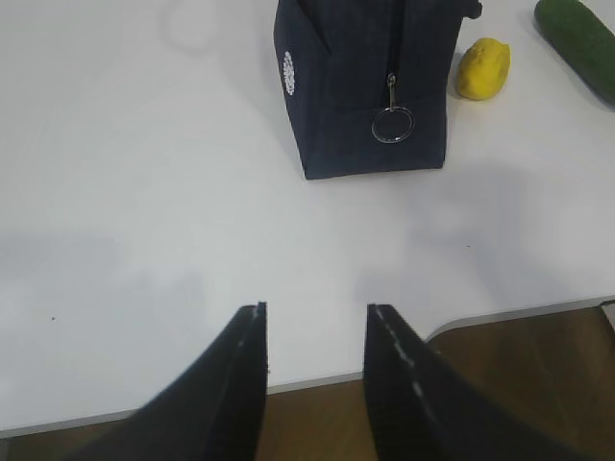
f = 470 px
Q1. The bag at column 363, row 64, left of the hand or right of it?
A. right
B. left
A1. A. right

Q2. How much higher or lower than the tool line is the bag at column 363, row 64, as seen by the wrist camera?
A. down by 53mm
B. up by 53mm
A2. B. up by 53mm

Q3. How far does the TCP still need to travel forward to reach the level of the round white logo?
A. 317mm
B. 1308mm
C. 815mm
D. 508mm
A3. A. 317mm

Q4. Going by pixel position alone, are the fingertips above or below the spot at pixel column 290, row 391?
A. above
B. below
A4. A. above

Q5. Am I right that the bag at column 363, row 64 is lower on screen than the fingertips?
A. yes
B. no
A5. B. no

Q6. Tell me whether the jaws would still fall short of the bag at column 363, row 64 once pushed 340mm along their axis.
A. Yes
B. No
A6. B. No

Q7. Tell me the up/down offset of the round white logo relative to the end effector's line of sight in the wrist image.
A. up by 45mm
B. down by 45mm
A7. A. up by 45mm

